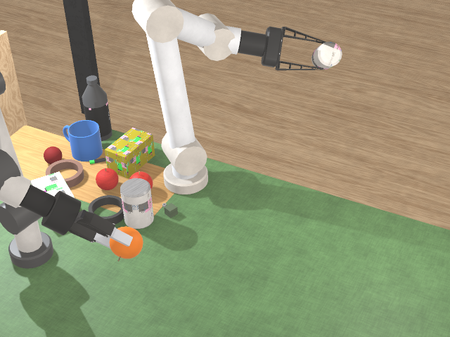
* **deeper of the can at (137,203) and the surface at (328,181):** surface at (328,181)
* **estimated depth of the jar at (326,55) (cm):** 196
* **farther object (the surface at (359,314) | the ball at (52,154)):** ball at (52,154)
* **the surface at (296,180) depth from viewpoint (cm):** 339
